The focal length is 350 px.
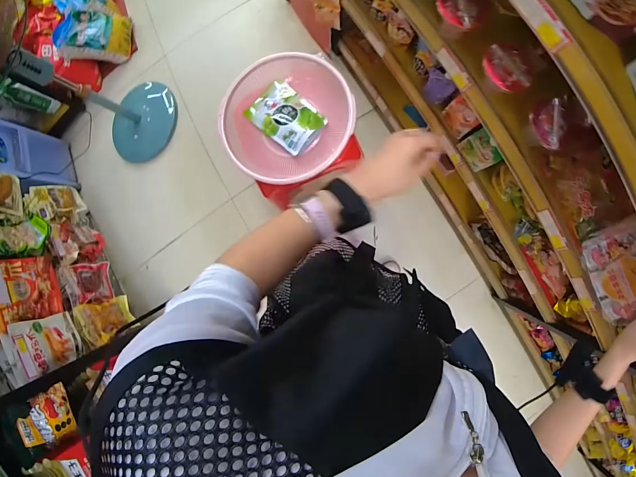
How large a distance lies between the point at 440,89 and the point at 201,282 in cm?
67.4

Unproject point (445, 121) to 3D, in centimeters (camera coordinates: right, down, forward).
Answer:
(30.9, -28.8, 77.7)

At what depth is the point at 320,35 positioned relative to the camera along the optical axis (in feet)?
3.726

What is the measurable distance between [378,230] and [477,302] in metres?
0.501

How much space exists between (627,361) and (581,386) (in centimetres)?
7.0

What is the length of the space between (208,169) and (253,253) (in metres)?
1.080

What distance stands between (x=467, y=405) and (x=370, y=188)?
0.268m

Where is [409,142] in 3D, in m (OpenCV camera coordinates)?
(0.110, -0.116, 0.399)

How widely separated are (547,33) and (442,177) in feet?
2.760

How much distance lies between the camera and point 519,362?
1228 mm

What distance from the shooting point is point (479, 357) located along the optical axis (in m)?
0.354

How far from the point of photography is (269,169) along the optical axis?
2.790ft

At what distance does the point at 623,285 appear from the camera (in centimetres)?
43.3

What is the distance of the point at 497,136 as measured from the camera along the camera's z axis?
1.788 ft

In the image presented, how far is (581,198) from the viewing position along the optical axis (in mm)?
461

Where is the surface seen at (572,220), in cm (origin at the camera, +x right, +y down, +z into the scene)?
(44.7, -2.3, 49.6)

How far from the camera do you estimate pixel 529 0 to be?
269 mm

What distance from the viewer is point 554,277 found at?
71.6 centimetres
